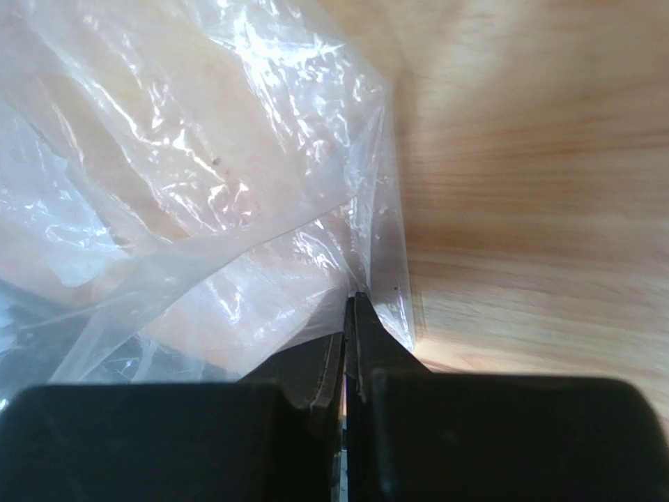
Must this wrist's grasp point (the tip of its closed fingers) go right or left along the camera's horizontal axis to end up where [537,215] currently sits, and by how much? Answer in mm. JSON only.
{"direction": "right", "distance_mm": 41}

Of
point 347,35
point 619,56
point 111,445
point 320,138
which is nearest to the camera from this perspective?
point 111,445

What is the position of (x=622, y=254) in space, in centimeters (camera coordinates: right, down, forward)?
(5.9, 0.1, 9.0)

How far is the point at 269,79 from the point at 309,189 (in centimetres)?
3.0

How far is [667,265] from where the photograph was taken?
0.086m

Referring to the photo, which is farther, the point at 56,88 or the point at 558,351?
the point at 56,88

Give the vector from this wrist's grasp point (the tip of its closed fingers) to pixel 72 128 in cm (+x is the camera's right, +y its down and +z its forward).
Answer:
(-9.0, -5.7, 0.1)

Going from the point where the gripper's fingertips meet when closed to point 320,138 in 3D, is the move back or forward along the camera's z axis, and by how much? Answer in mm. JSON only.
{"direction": "back", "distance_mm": 39}

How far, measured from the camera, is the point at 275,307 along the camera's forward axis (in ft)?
0.527

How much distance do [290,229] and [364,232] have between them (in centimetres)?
2.4

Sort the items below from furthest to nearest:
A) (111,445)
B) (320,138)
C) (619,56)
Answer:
(320,138), (619,56), (111,445)

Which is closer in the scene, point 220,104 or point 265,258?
point 220,104

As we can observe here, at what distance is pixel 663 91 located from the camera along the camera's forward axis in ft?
0.225

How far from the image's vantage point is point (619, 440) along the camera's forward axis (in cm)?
3.1

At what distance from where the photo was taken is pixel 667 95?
0.069 m

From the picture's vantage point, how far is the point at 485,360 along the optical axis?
13.8 cm

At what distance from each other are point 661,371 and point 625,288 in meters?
0.027

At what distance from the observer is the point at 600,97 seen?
0.074 meters

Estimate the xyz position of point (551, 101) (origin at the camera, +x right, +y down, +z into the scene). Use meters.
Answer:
(0.039, -0.027, 0.078)

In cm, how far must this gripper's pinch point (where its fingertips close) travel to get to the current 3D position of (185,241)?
5.9

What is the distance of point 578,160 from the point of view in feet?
0.271

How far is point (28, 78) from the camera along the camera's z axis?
0.147m

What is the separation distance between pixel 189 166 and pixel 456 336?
0.096 meters

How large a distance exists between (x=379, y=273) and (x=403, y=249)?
1.3cm

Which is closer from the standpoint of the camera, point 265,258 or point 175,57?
point 175,57

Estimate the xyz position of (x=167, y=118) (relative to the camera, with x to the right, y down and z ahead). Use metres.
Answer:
(-0.048, -0.038, 0.130)
